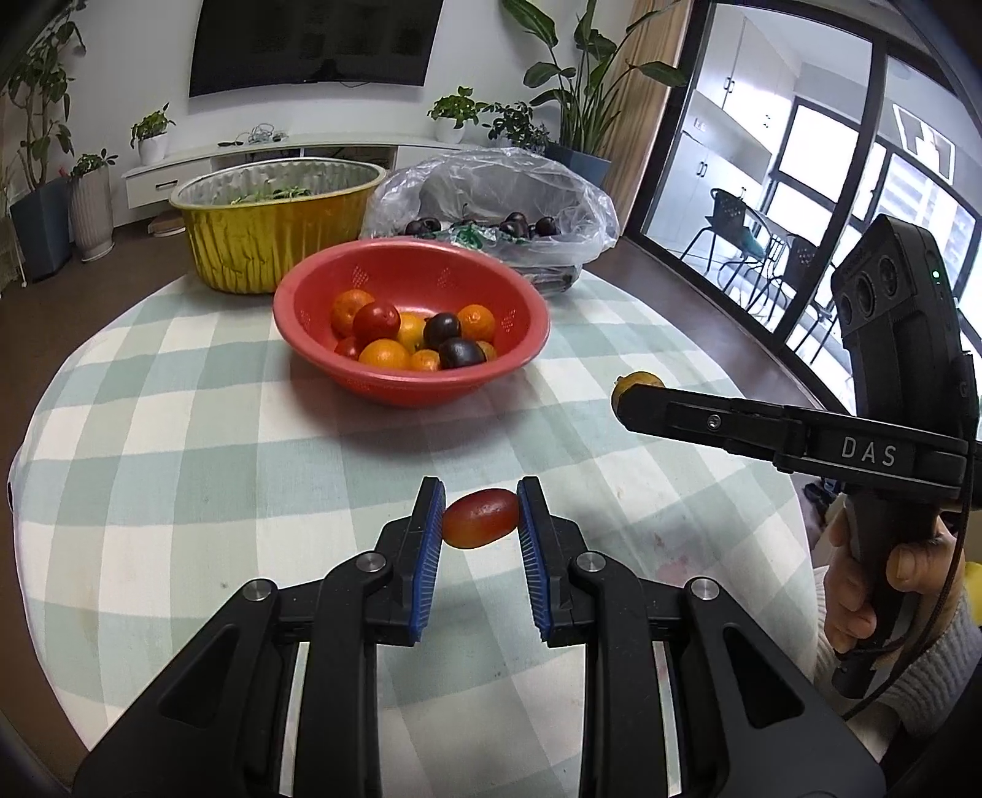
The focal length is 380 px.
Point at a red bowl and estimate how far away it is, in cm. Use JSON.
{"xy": [428, 278], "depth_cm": 33.5}
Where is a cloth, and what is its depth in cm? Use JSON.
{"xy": [189, 461], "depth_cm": 18.1}
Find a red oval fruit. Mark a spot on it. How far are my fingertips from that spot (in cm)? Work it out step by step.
Where the fingertips would meet: at (478, 492), depth ≈ 13.1 cm
Red oval fruit: at (479, 519), depth ≈ 10.9 cm
Forward = object depth − fingertip depth = 10.9 − 13.1 = -2.2 cm
Right of the fingertips ≈ 0.0 cm
Down from the fingertips ≈ 0.3 cm
Straight-line distance = √(forward² + right² + down²) = √((-2.2)² + 0.0² + 0.3²) = 2.2 cm
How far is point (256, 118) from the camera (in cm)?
140.5
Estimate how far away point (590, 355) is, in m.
0.351
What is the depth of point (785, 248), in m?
1.940
